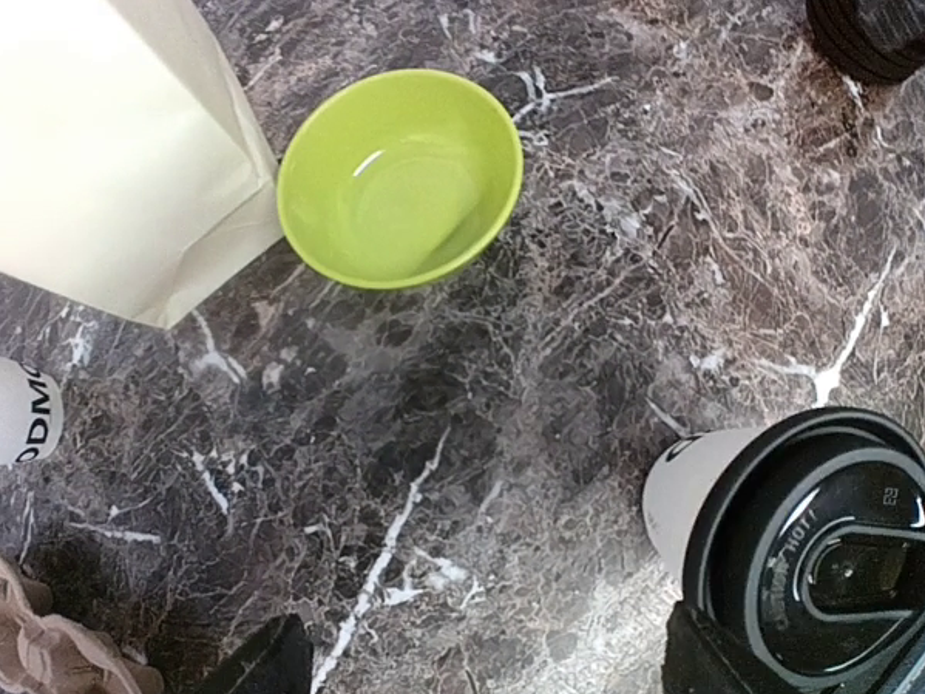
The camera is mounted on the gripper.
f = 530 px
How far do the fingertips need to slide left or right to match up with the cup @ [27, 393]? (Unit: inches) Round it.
Left 11 inches.
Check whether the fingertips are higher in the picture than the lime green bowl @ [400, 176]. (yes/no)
No.
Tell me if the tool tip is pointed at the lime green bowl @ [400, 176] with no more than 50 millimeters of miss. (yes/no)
No.
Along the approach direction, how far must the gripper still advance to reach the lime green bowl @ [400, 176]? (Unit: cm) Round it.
~21 centimeters.
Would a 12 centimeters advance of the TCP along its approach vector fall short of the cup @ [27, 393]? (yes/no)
Yes.
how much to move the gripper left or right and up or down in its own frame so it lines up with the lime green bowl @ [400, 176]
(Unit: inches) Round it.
Left 2 inches, up 3 inches.
